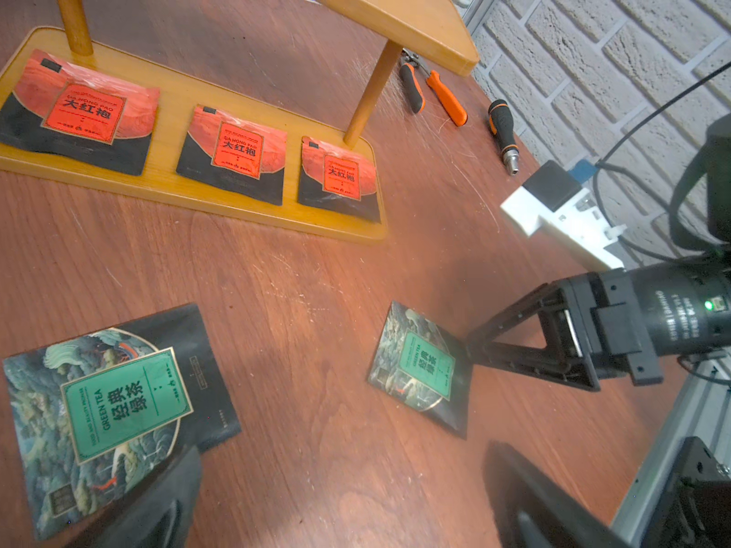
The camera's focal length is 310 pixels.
Between the spot at [630, 86] and the spot at [36, 203], the nearer to the camera turns out to be the spot at [36, 203].
The spot at [265, 192] lies at roughly 25.0 cm from the camera.
The distance between the lens and the spot at [60, 50] is 22.2 cm.
The distance between the lens and the spot at [117, 500] is 13.3 cm.
Between the spot at [493, 222] and the spot at [185, 56], the lens is nearest to the spot at [185, 56].
